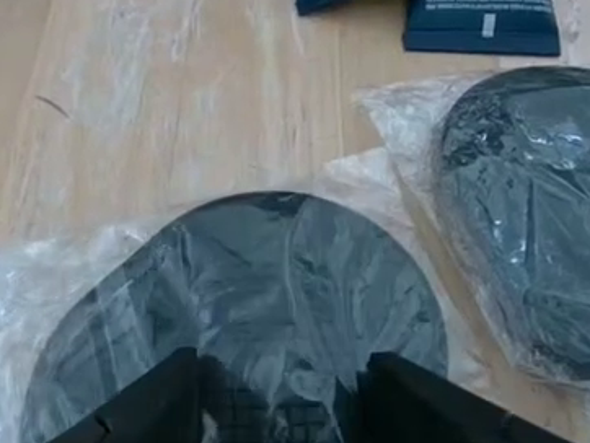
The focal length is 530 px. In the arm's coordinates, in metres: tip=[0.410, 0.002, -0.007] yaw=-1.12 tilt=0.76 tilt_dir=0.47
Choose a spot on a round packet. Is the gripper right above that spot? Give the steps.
Round packet: at (242, 336)
Spot straight below the gripper: (278, 369)
Error right in the image ≈ -0.008 m
Error up in the image ≈ 0.003 m
Image right, in the arm's axes = (cos(yaw), sin(yaw)) = (cos(-1.12), sin(-1.12)) = (0.436, -0.900)
Image up, in the arm's axes = (-sin(yaw), cos(yaw)) = (0.900, 0.436)
Move = error right × image right + error up × image up = -0.008 × (0.436, -0.900) + 0.003 × (0.900, 0.436) = (-0.001, 0.009) m
Goal = tip + move = (0.410, 0.002) + (-0.001, 0.009) = (0.409, 0.011) m
Length of the move = √((-0.001)² + 0.009²) = 0.009 m
Lined up (within 0.02 m)? 0.009 < 0.02, so yes
